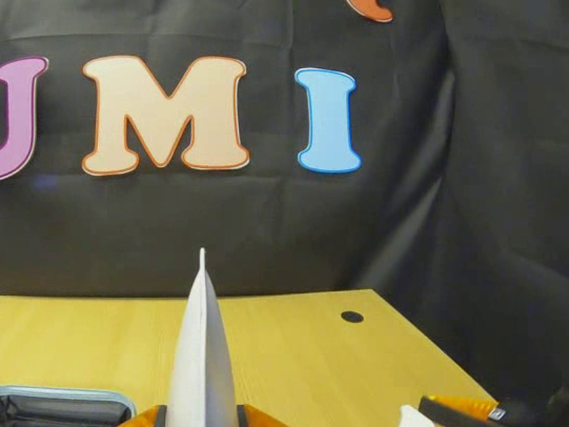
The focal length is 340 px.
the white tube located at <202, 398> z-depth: 3.3 inches
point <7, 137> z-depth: 21.6 inches
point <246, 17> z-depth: 27.6 inches
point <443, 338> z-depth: 37.7 inches
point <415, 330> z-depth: 29.2 inches
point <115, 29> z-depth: 23.5 inches
